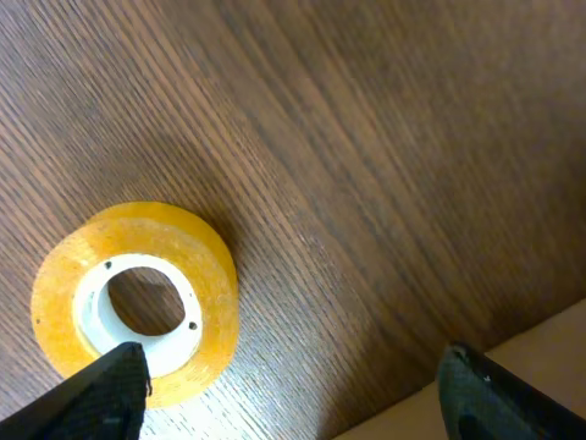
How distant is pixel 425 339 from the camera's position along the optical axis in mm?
141

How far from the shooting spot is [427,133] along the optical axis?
0.12 metres

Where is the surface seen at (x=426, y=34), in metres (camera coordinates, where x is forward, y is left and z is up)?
(0.115, -0.039, 0.054)

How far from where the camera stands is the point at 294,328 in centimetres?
13.4

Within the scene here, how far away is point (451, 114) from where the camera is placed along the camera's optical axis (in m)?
0.12

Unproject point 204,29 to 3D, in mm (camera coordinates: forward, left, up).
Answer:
(108, 24, 52)

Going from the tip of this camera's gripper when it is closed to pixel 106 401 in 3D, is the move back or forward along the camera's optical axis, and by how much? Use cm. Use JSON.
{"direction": "back", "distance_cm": 1.9}

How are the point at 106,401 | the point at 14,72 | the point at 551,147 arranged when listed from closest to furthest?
the point at 106,401 < the point at 14,72 < the point at 551,147

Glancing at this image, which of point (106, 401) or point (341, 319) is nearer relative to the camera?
point (106, 401)

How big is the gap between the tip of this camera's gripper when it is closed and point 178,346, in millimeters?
39

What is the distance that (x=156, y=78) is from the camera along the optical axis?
11.0cm

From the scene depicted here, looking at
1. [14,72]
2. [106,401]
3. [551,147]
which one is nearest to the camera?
[106,401]

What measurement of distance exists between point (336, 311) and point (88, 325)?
0.07 m

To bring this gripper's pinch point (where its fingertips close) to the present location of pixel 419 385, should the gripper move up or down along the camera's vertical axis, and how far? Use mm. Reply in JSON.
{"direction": "down", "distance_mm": 28}

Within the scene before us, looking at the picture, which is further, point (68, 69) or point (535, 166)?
point (535, 166)

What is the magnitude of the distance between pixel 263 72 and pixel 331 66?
20 millimetres

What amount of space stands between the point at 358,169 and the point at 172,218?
0.187ft

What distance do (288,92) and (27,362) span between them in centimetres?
11.7

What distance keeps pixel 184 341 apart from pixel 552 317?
0.13m

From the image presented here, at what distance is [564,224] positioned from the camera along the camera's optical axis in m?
0.14

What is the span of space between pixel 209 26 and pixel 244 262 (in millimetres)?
69

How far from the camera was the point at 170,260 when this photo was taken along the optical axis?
0.10m

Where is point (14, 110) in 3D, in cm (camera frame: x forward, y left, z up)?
(10.8, 7.5, 3.0)

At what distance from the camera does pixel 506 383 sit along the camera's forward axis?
0.231 ft

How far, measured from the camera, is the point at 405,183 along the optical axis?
0.413ft

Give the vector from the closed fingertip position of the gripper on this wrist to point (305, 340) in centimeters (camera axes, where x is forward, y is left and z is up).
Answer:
(4.0, -0.4, -0.7)
